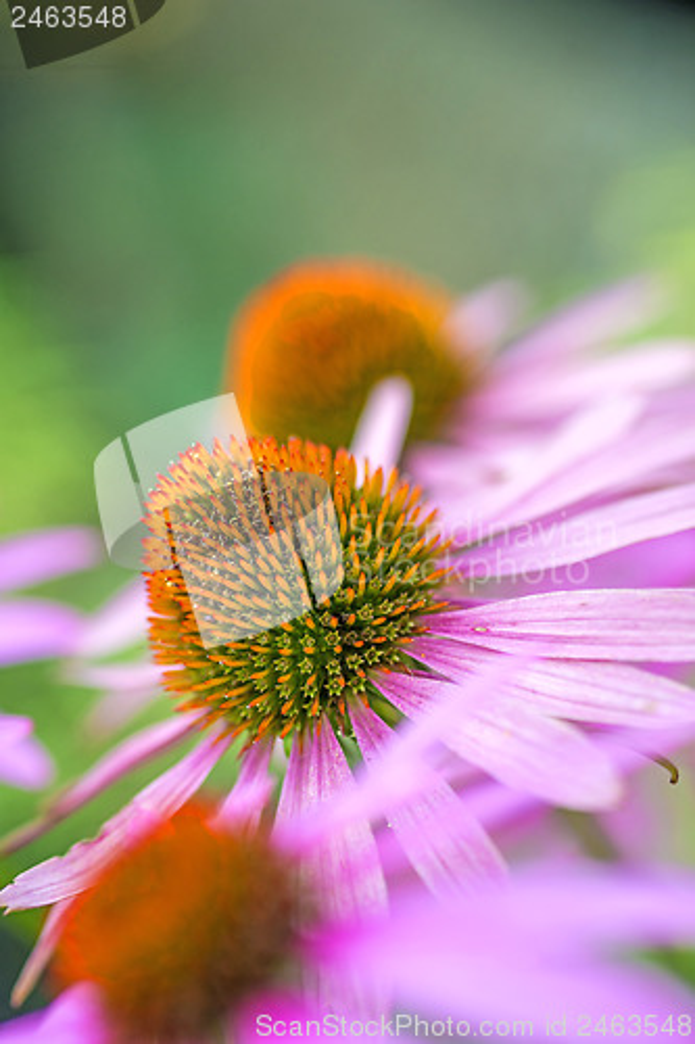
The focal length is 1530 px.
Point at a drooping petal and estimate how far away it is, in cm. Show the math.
Location: (334, 863)
Edge pixels: (316, 731), (357, 1015)
Span in pixels = √((357 − 316)² + (1015 − 731)²) = 287 px
Actual span ≈ 3.1 cm
Distance = focal length × actual span / span in pixels = 1530 × 3.1 / 287 = 16.5 cm
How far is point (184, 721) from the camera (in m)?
0.208
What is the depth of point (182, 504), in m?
0.201
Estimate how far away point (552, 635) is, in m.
0.180
